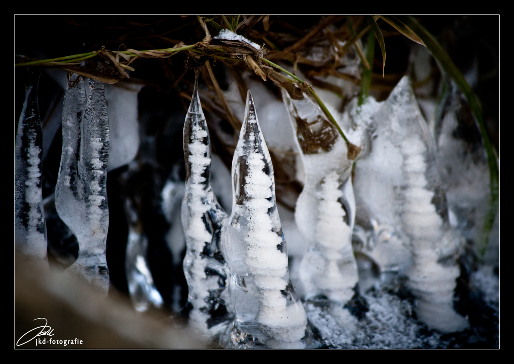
closer: the green leaf at column 474, row 109 or the spot at pixel column 252, row 309: the spot at pixel column 252, row 309
the spot at pixel column 381, row 142 distance to camera: 7.6 inches
depth to the spot at pixel column 213, row 123: 7.7 inches
the spot at pixel column 286, row 211 distance to camera: 8.1 inches
